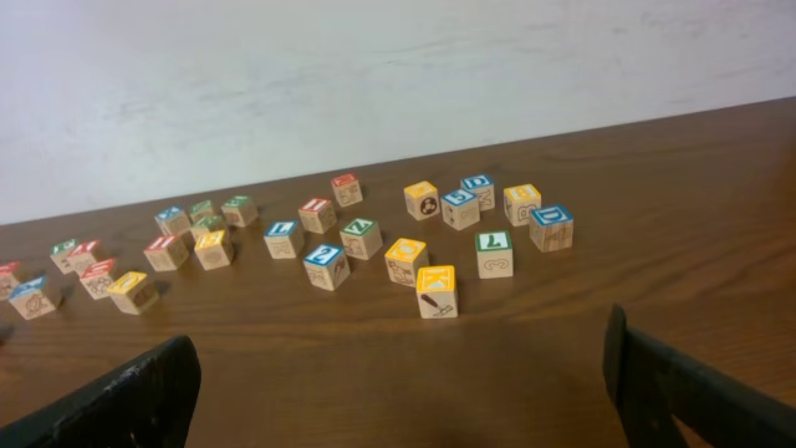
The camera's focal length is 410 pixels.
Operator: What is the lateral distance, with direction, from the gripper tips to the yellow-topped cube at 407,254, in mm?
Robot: For the yellow-topped cube at 407,254: 10 millimeters right.
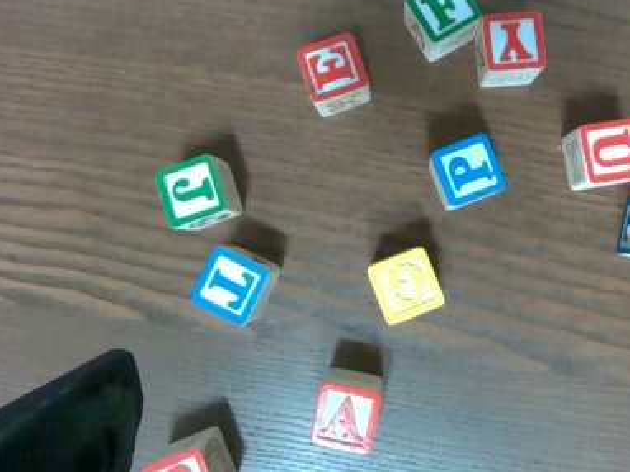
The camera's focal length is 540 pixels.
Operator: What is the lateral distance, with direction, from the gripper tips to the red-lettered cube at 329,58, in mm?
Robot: For the red-lettered cube at 329,58: 32 millimeters left.
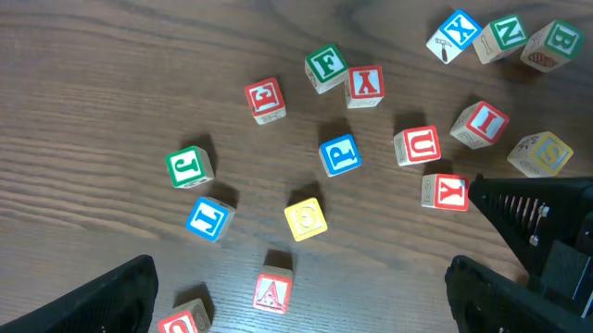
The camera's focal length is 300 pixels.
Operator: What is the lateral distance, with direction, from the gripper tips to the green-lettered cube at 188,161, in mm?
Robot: For the green-lettered cube at 188,161: 97 millimeters left.
